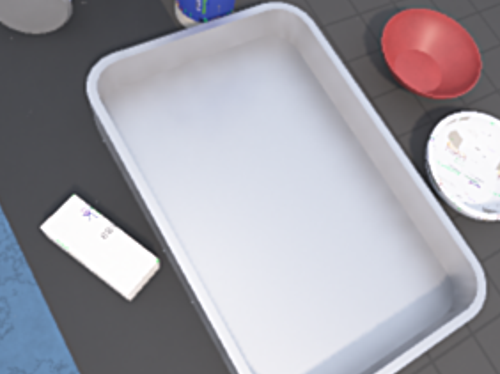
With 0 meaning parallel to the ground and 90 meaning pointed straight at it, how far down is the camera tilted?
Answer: 65 degrees
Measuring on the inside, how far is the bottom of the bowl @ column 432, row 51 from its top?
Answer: 3.0cm
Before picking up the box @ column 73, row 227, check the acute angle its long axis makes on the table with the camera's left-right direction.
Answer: 37 degrees
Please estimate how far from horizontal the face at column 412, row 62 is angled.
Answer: 0 degrees
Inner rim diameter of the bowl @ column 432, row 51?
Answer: 10.5cm
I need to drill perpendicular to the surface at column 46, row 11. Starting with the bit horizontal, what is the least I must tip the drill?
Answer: 0 degrees
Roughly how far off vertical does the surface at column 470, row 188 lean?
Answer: 90 degrees
